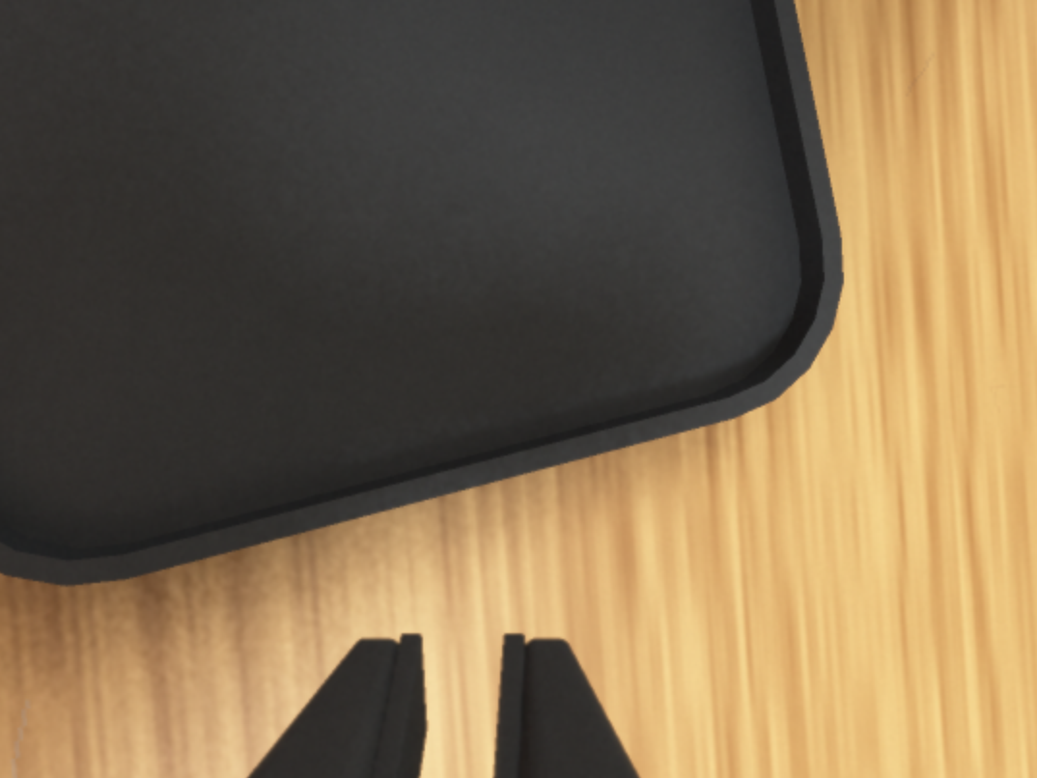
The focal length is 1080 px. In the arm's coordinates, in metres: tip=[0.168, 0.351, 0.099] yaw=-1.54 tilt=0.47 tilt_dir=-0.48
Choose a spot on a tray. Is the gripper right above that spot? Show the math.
Tray: at (294, 180)
Going straight down, the gripper lands at: (398, 543)
Offset right in the picture ≈ -0.018 m
Offset up in the picture ≈ 0.063 m
Picture right, in the arm's axes = (cos(yaw), sin(yaw)) = (cos(-1.54), sin(-1.54)) = (0.031, -1.000)
Picture up, in the arm's axes = (-sin(yaw), cos(yaw)) = (1.000, 0.031)
Move = offset right × picture right + offset up × picture up = -0.018 × (0.031, -1.000) + 0.063 × (1.000, 0.031) = (0.062, 0.020) m
Target = tip + move = (0.168, 0.351) + (0.062, 0.020) = (0.230, 0.371) m
Distance to move = √(0.062² + 0.020²) = 0.065 m
Lined up (within 0.02 m)? 0.065 ≥ 0.02, so no
